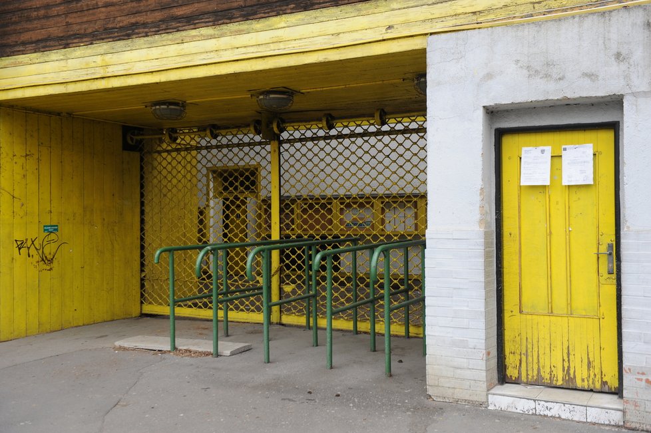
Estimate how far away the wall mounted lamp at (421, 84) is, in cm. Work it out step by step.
Endpoints: (422, 73), (423, 95)
Physical size: about 18.8 cm
Size in pixels = sqrt((423 - 422)^2 + (95 - 73)^2) = 22 px
Focal length: about 610 px
Distance from the camera = focal length * physical size / size in pixels = 610 * 18.8 / 22 = 521.3 cm
